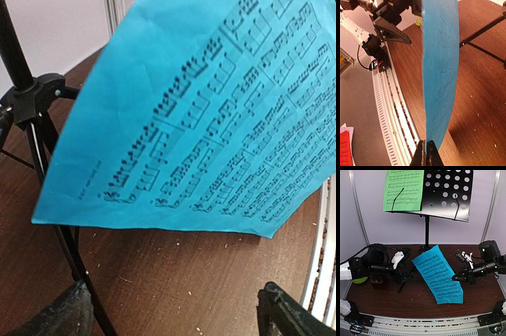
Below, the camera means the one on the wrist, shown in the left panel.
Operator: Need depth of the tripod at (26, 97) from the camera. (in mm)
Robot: About 170 millimeters
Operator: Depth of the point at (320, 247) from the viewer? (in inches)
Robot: About 12.0 inches
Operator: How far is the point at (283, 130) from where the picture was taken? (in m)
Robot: About 0.163 meters
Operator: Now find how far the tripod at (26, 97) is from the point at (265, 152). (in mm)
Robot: About 200 millimeters
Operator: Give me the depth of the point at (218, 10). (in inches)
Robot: About 3.5 inches
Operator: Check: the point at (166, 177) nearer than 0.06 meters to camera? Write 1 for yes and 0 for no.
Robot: 0
